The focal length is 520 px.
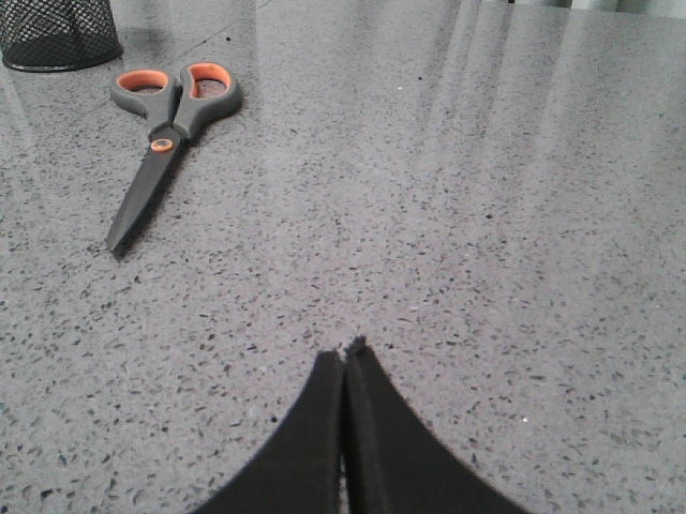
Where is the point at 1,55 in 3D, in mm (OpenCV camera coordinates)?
(-244, -135, 373)

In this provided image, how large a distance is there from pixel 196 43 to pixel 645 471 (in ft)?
1.37

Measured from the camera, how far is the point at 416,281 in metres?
0.20

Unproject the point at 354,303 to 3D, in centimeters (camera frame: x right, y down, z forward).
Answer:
(0.3, 2.1, 19.2)

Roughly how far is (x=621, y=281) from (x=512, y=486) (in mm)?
104

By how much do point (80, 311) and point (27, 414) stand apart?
4.2 centimetres

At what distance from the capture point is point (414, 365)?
170 millimetres

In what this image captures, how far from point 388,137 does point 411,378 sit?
0.17m

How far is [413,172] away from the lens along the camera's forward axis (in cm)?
26.9

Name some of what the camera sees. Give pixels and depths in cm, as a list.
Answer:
- scissors (163, 134): 28.1 cm
- bin (59, 32): 36.2 cm

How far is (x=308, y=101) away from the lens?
33.9 cm

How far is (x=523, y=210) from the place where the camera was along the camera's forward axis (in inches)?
9.58

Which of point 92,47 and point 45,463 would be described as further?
point 92,47

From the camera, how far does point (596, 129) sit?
1.034ft

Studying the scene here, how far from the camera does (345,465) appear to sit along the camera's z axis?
3.71 inches

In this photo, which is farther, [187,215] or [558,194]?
[558,194]

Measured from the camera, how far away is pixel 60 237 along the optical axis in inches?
8.63

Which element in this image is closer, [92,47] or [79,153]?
[79,153]
